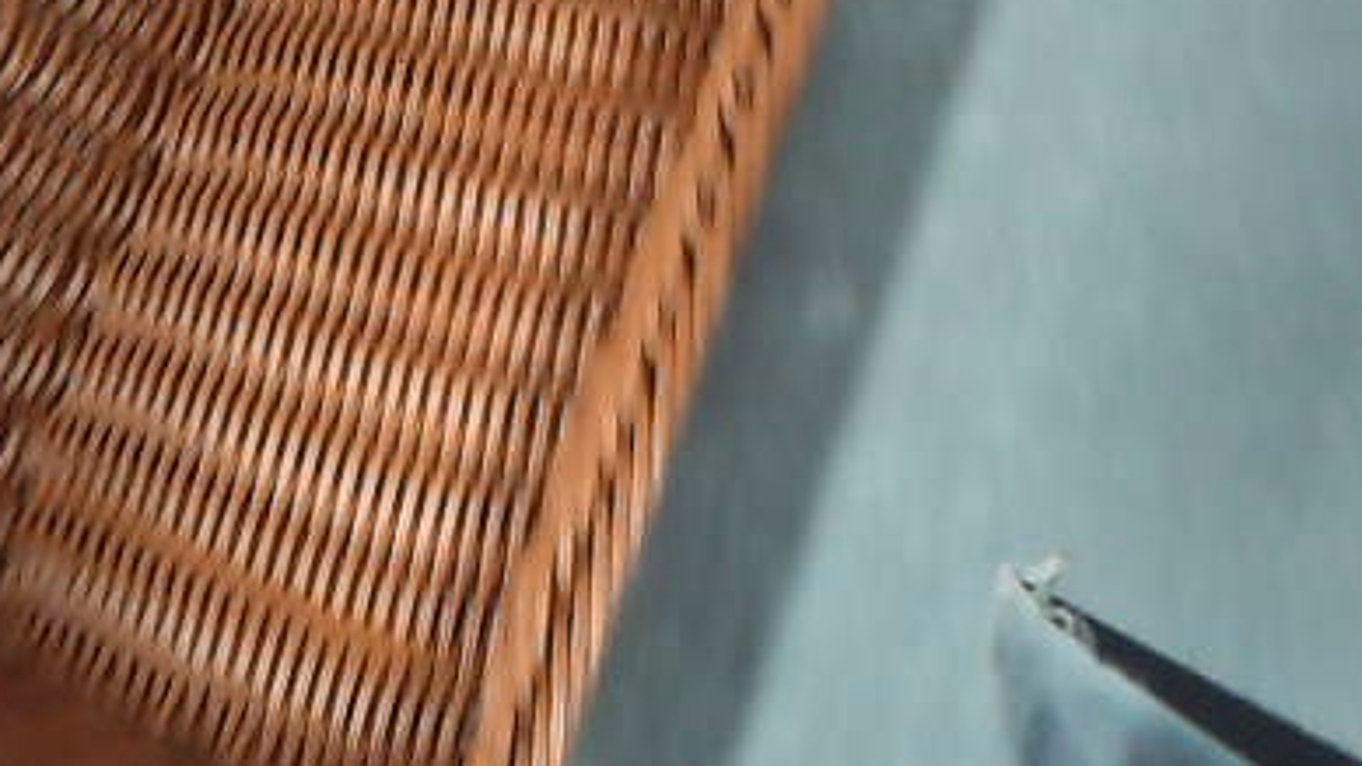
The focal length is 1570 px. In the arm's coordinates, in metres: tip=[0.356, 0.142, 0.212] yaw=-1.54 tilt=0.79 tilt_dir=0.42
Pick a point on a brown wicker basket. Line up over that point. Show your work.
Brown wicker basket: pixel (239, 365)
Going straight down, the gripper lands at: (830, 763)
Error right in the picture: about -0.124 m
Error up in the picture: about 0.088 m
Picture right, in the arm's axes = (cos(yaw), sin(yaw)) = (cos(-1.54), sin(-1.54)) = (0.031, -1.000)
Picture up, in the arm's axes = (-sin(yaw), cos(yaw)) = (1.000, 0.031)
Move = error right * picture right + error up * picture up = -0.124 * (0.031, -1.000) + 0.088 * (1.000, 0.031) = (0.084, 0.127) m
Target = tip + move = (0.356, 0.142) + (0.084, 0.127) = (0.440, 0.269) m
Length of the move = sqrt(0.084^2 + 0.127^2) = 0.152 m
Lined up before moving (within 0.02 m)? 0.152 >= 0.02, so no
